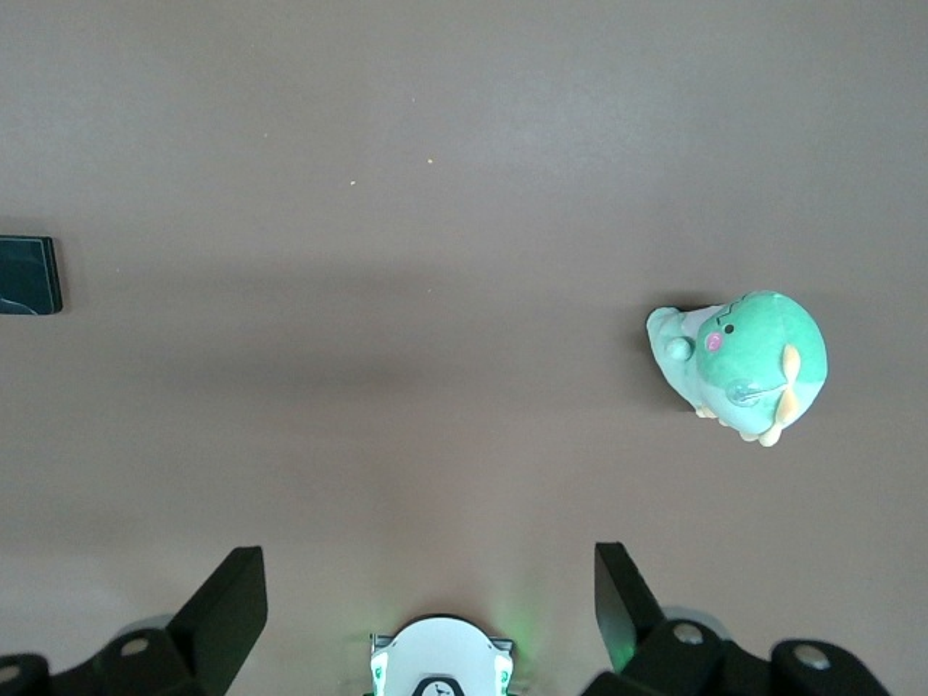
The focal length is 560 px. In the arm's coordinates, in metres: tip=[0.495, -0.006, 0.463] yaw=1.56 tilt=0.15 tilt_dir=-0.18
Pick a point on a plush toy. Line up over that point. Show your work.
Plush toy: pixel (746, 361)
Where the gripper would land: (464, 293)
Gap right in the image ≈ 0.233 m
Gap up in the image ≈ -0.029 m
Image right, in the arm's axes = (cos(yaw), sin(yaw)) = (cos(1.56), sin(1.56)) = (0.011, 1.000)
Image up, in the arm's axes = (-sin(yaw), cos(yaw)) = (-1.000, 0.011)
Move = gap right × image right + gap up × image up = 0.233 × (0.011, 1.000) + (-0.029) × (-1.000, 0.011) = (0.032, 0.233) m
New position = tip + move = (0.495, -0.006) + (0.032, 0.233) = (0.527, 0.227) m
Distance to move = √(0.032² + 0.233²) = 0.235 m
Lined up to begin with (within 0.02 m)? 0.235 ≥ 0.02, so no
